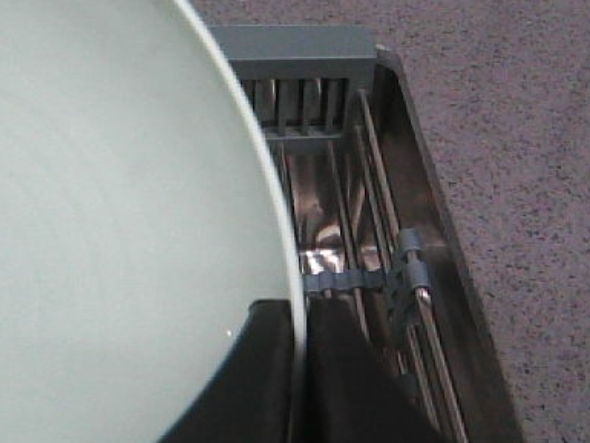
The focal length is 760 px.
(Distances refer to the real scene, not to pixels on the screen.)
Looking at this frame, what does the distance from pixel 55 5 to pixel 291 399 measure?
86 mm

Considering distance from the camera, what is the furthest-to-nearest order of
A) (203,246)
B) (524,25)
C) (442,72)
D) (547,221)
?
(524,25), (442,72), (547,221), (203,246)

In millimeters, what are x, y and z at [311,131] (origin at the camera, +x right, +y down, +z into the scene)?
(12, -62, 516)

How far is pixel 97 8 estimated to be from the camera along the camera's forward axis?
0.137 metres

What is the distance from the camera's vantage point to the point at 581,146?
43.4cm

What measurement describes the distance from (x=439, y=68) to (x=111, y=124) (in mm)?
372

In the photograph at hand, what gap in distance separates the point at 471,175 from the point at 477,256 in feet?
0.190

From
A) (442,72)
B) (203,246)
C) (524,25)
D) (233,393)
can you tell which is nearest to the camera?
(233,393)

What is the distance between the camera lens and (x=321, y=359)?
0.097m

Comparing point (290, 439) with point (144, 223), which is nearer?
point (290, 439)

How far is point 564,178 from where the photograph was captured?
417 mm

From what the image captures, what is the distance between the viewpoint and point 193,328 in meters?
0.137

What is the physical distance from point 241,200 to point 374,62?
37.4 cm

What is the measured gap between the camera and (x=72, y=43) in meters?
0.140

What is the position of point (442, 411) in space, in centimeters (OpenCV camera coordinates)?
(6.6, 8.6, 35.0)

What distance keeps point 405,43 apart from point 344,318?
41.8 centimetres

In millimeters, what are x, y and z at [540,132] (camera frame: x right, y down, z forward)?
(144, -52, 442)

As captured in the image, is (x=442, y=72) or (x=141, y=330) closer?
(x=141, y=330)

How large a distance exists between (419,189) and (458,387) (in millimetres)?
118

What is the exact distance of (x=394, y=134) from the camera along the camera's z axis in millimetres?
465

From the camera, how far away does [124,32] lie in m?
0.136

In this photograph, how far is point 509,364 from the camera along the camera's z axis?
1.114 feet

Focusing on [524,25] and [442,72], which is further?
[524,25]
